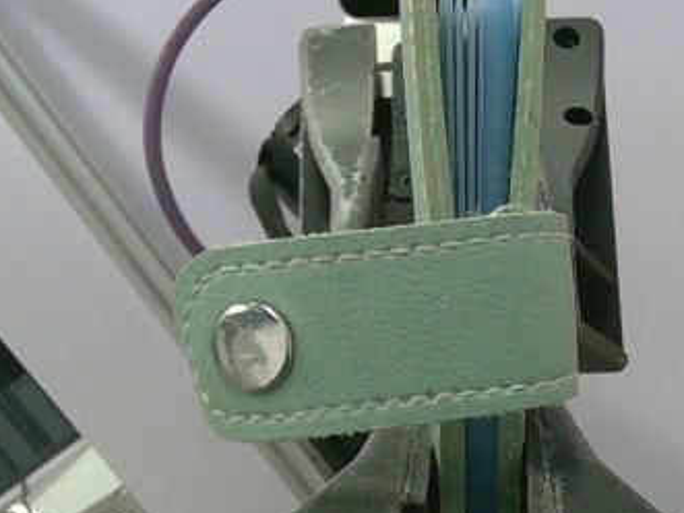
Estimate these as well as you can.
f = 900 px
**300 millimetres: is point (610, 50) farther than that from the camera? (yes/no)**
Yes

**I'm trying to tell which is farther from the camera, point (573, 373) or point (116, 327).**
Point (116, 327)

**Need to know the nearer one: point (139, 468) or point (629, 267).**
Point (629, 267)

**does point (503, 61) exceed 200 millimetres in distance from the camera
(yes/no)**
No

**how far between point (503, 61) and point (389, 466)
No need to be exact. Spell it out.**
Fifty-two millimetres

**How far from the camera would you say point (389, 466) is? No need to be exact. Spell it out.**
One hundred four millimetres

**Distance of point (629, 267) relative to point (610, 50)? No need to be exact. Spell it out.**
One hundred eighty-two millimetres

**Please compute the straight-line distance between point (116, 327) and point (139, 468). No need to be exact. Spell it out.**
One hundred eighty-nine millimetres

